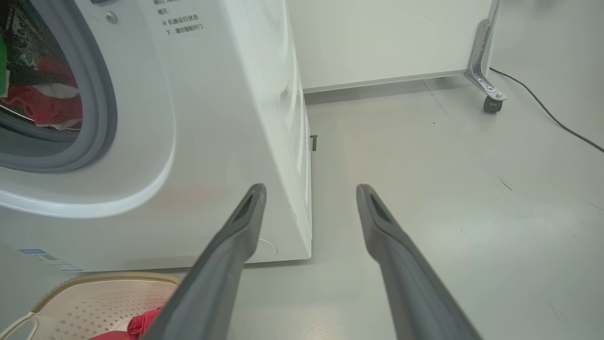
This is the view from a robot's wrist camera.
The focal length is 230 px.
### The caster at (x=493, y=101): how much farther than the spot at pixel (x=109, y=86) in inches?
18.0 inches

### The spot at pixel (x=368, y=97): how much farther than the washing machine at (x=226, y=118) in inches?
25.7 inches

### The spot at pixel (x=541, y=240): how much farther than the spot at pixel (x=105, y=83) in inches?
7.8 inches

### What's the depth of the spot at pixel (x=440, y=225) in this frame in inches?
18.0 inches

